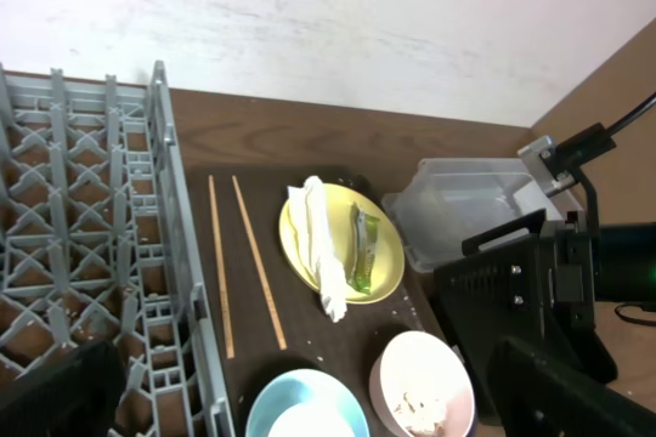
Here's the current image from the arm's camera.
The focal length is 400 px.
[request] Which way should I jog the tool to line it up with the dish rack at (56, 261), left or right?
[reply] left
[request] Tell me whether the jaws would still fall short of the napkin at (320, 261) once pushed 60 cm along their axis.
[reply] no
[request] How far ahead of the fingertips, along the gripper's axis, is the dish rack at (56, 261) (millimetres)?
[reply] around 228 mm
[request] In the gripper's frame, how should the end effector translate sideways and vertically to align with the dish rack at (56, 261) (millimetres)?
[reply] left: 220 mm / down: 118 mm
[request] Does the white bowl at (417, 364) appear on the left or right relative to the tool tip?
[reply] right
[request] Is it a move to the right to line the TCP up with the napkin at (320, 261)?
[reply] yes
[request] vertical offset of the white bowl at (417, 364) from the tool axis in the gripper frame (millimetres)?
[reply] down: 288 mm
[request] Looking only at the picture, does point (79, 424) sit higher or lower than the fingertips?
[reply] lower
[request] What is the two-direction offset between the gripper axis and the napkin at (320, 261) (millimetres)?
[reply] right: 23 mm / down: 183 mm
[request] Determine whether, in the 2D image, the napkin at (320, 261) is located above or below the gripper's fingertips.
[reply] above
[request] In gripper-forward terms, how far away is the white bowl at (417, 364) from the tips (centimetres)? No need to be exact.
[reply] around 27 cm
